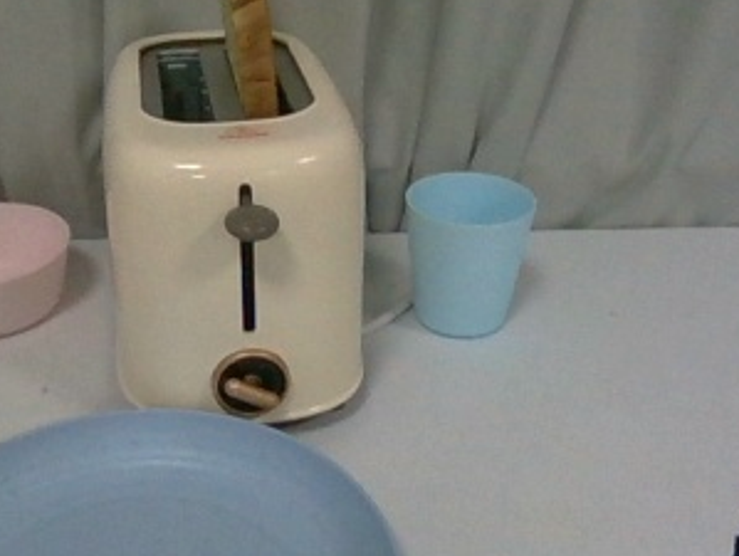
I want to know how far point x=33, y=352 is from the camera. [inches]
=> The distance between the lens and point x=33, y=352 is 22.9 inches.
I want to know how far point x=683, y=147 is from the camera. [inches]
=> The distance between the lens and point x=683, y=147 is 28.2 inches.
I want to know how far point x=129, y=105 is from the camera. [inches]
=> The distance between the lens and point x=129, y=105 is 19.9 inches.
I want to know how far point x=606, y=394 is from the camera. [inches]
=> The distance between the lens and point x=606, y=394 is 22.8 inches.
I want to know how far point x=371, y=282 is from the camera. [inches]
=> The distance between the lens and point x=371, y=282 is 26.2 inches.
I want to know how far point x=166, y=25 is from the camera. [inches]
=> The distance between the lens and point x=166, y=25 is 24.0 inches.
